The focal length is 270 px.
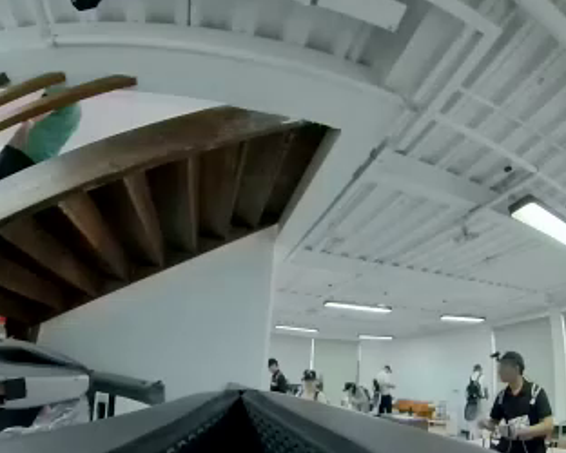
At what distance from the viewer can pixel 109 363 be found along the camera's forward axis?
1560 mm

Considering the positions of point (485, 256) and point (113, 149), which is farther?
point (485, 256)

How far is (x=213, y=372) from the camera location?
5.915 feet

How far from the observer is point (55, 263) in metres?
1.120

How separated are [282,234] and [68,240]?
1569mm

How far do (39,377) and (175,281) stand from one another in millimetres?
1925

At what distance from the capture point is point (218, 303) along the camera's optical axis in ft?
6.618

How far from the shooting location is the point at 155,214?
1476mm

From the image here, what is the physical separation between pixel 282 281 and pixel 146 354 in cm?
269.2

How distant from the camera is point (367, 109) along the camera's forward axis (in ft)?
3.758

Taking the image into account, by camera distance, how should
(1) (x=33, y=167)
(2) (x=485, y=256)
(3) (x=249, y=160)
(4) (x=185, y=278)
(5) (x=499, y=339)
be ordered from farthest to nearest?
(5) (x=499, y=339), (2) (x=485, y=256), (4) (x=185, y=278), (3) (x=249, y=160), (1) (x=33, y=167)

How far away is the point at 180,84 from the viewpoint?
3.397 ft

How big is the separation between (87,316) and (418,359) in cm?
565.5

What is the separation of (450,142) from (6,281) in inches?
102.74

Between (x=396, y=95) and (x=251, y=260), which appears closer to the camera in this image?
(x=396, y=95)

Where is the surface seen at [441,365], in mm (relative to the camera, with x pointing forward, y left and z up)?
(4584, -3135, -2597)

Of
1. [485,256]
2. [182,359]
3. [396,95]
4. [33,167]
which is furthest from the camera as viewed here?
[485,256]

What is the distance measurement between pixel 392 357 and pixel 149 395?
5.275 m

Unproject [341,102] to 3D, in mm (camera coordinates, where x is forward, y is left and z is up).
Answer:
(1123, -255, 528)

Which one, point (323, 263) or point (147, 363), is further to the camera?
point (323, 263)

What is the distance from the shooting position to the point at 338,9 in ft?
2.446

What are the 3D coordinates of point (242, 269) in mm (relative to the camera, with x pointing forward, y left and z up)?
(2192, 332, -348)

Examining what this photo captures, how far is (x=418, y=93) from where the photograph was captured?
4.128 feet
